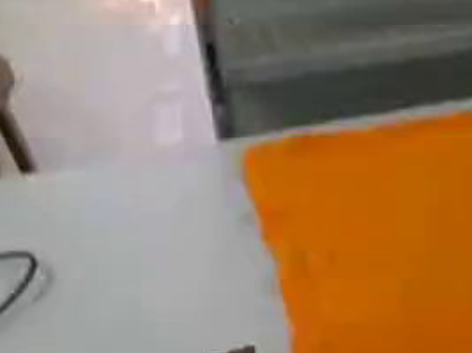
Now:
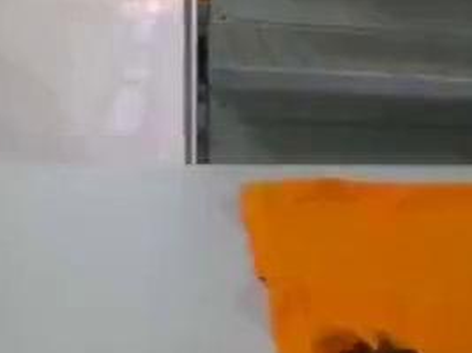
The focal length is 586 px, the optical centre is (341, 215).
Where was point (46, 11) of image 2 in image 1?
[80, 44]
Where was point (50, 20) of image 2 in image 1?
[84, 51]
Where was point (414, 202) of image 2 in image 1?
[375, 143]
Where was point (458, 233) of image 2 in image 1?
[407, 160]
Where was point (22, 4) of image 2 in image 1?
[58, 42]
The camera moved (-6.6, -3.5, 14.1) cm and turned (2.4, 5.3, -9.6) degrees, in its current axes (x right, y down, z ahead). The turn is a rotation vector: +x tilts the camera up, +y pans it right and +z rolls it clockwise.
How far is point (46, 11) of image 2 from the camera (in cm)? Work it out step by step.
Match in image 1: (80, 44)
Lens distortion: small
With the camera's turn undone = (80, 44) rotated by (-2.4, -5.3, 9.6) degrees = (48, 16)
Disparity in y = 16 - 11 = 5 px, too small to triangulate
Depth by eye: about 139.4 cm
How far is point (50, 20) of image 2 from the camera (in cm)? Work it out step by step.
Match in image 1: (84, 51)
Lens distortion: small
With the camera's turn undone = (84, 51) rotated by (-2.4, -5.3, 9.6) degrees = (51, 24)
Disparity in y = 24 - 20 = 4 px, too small to triangulate
Depth by eye: about 140.4 cm
